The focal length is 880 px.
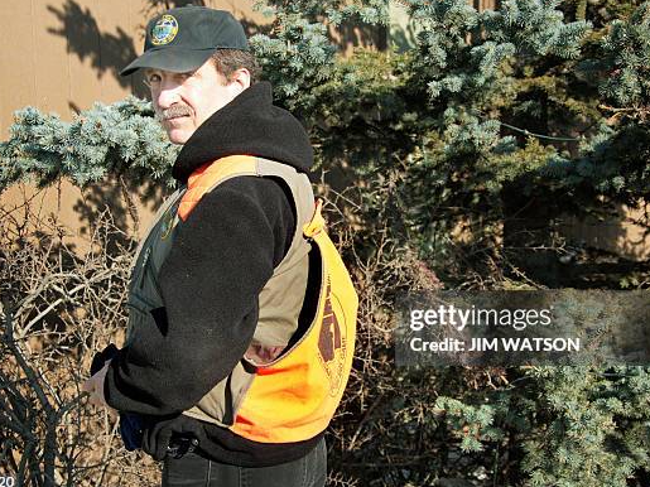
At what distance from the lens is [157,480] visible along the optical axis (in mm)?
4170

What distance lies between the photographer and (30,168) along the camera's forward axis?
372 centimetres

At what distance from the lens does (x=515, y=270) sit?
4226 millimetres

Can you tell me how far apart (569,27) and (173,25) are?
2.41m

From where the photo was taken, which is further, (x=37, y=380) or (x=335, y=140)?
(x=335, y=140)

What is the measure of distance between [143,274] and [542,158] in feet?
8.73

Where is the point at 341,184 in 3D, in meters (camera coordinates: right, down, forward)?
(0.10, -0.36, 5.39)

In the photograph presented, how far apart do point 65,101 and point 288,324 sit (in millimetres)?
3103

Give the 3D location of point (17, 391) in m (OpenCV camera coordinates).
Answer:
(-1.34, 0.65, 3.85)

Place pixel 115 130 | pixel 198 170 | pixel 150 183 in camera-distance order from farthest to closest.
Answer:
pixel 150 183 > pixel 115 130 > pixel 198 170

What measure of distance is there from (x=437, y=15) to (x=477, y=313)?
1432 mm

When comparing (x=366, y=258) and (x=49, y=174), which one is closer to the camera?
(x=49, y=174)

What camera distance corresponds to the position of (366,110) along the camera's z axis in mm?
4300

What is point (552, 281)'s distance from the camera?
4.68 metres

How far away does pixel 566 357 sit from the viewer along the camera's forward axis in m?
4.00

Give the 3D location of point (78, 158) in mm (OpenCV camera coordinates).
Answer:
(-1020, -353, 3664)

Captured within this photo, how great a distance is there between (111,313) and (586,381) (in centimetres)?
218

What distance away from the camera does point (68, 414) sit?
4053 millimetres

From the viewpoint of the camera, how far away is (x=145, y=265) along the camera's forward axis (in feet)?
5.98

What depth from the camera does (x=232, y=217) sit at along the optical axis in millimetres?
1608

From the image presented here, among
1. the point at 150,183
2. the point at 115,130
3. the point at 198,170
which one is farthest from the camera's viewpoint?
the point at 150,183

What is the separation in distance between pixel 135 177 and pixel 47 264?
57 centimetres

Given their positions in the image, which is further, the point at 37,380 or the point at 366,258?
the point at 366,258
